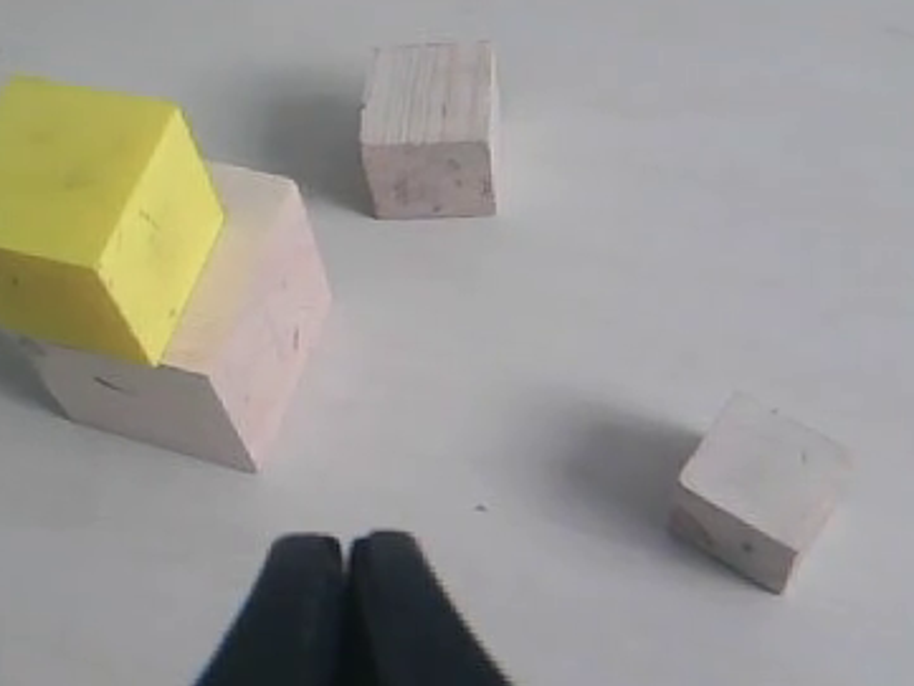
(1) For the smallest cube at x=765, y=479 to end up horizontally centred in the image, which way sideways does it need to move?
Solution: left
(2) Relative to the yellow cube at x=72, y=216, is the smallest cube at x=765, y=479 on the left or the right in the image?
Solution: right
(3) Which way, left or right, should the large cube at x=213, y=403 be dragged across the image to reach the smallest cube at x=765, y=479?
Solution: right
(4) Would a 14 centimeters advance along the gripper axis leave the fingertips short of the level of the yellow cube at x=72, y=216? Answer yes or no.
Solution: yes
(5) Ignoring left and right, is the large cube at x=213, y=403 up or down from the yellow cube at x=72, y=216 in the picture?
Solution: down
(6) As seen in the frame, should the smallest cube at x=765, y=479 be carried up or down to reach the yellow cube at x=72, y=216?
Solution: up
